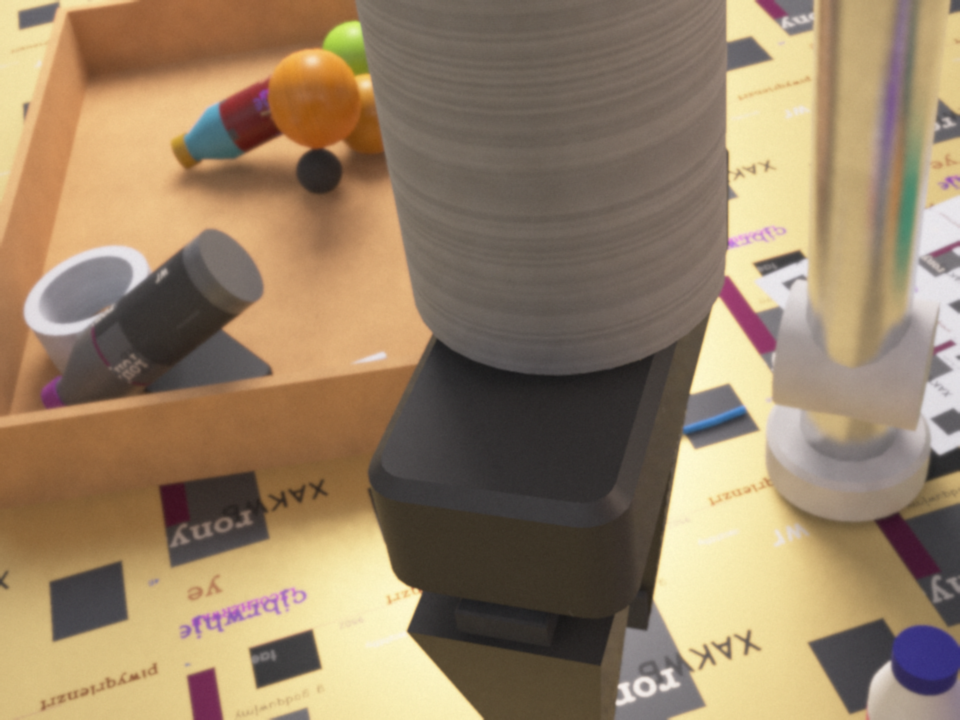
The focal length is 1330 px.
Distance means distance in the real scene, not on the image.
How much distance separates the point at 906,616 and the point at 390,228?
52.8 cm

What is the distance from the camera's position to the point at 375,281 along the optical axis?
3.444ft

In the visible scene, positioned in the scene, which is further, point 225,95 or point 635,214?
point 225,95

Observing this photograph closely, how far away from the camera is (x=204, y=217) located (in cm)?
114.2

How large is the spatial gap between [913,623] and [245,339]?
0.525 m

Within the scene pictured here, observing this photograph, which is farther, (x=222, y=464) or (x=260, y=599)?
(x=222, y=464)

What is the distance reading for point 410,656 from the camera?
0.787m

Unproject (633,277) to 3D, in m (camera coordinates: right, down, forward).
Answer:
(0.024, -0.013, 0.210)

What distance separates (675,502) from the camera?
85.1cm

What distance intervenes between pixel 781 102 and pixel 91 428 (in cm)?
66.3

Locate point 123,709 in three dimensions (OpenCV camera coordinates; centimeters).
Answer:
(-21.0, 20.6, 78.3)

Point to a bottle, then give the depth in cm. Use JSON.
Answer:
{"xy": [159, 322], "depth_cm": 87.6}

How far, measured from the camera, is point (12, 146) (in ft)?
4.172

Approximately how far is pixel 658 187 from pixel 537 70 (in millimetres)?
30

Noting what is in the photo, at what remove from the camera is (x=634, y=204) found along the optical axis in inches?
7.91

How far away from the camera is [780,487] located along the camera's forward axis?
0.838 m

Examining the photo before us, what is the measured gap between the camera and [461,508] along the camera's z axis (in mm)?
208

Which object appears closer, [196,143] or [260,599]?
[260,599]
